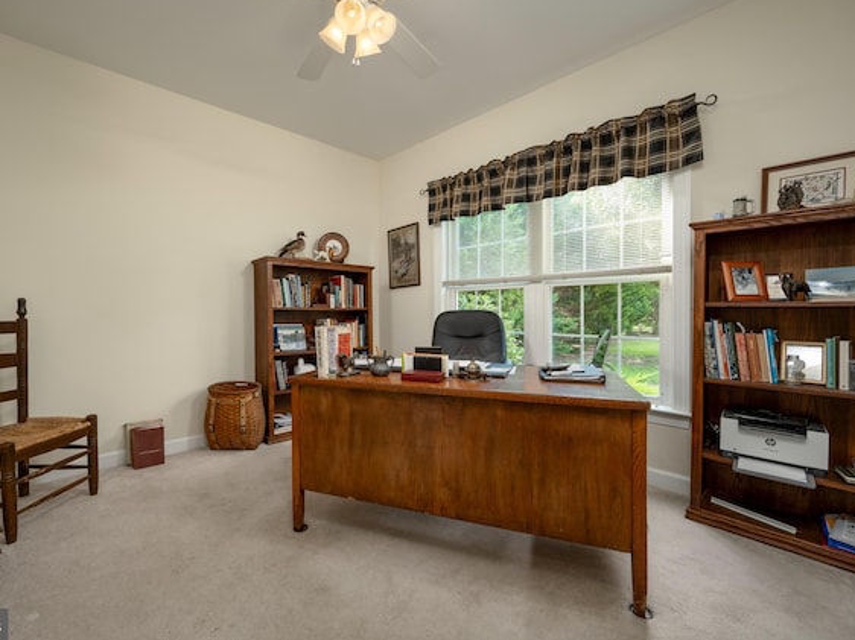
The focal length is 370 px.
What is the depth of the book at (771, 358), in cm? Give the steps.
Edge pixels: (769, 328), (776, 383)
Actual size ≈ 25.4 cm
Size in the image = sqrt((776 - 769)^2 + (383 - 328)^2) = 55 px
Distance = focal length * actual size / size in the image = 370 * 25.4 / 55 = 170.9 cm
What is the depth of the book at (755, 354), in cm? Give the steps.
Edge pixels: (753, 332), (760, 382)
Actual size ≈ 23.4 cm
Size in the image = sqrt((760 - 753)^2 + (382 - 332)^2) = 50 px
Distance = focal length * actual size / size in the image = 370 * 23.4 / 50 = 173.2 cm
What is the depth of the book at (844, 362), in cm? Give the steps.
Edge pixels: (844, 340), (843, 390)
Actual size ≈ 21.1 cm
Size in the image = sqrt((844 - 843)^2 + (390 - 340)^2) = 50 px
Distance = focal length * actual size / size in the image = 370 * 21.1 / 50 = 156.1 cm
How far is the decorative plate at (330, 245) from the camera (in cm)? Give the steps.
Edge pixels: (315, 247), (349, 247)
Actual size ≈ 33.6 cm
Size in the image = 349 - 315 = 34 px
Distance = focal length * actual size / size in the image = 370 * 33.6 / 34 = 365.6 cm
